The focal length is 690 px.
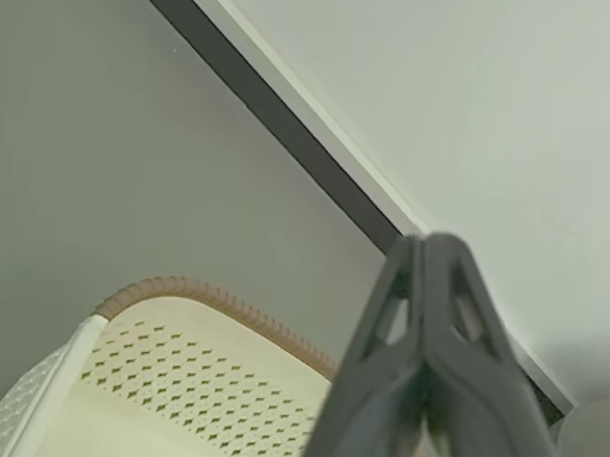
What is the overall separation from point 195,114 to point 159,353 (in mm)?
274

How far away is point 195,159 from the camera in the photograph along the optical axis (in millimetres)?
655

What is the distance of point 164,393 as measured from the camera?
0.514m

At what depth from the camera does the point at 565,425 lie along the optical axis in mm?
768

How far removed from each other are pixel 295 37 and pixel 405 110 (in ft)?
0.415

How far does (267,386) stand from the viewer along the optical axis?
1.631ft

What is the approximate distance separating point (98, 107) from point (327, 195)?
26.1 centimetres

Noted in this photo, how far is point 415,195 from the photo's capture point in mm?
737

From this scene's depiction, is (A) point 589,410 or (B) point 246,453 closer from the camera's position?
(B) point 246,453

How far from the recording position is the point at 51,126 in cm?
56.4

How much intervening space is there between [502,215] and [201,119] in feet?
1.070

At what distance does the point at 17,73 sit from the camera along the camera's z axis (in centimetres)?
55.9

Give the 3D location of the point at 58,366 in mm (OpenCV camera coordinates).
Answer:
(-118, 67, 350)

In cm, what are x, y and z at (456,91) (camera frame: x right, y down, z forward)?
(14.4, -13.2, 64.3)

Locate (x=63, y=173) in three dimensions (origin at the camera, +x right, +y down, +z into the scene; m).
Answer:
(-0.184, -0.043, 0.559)

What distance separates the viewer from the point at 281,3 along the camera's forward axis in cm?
64.2

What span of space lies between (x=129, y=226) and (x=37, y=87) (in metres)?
0.128

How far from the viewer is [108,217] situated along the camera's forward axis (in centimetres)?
57.4

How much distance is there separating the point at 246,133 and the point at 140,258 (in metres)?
0.191
